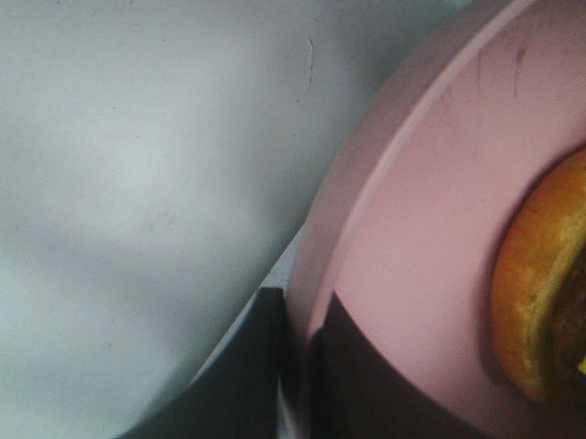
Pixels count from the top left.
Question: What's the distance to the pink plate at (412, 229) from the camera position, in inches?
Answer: 4.7

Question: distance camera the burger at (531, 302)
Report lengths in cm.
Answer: 13.2

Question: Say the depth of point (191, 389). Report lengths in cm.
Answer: 7.2

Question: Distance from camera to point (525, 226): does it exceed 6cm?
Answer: Yes.

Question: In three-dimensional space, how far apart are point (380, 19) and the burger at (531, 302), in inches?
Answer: 6.5

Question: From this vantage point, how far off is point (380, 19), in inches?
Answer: 9.4

